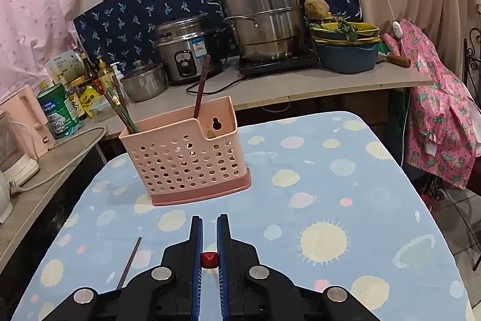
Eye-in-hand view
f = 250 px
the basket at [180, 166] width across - 7.0 in
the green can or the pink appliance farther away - the green can
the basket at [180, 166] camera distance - 15.8 in
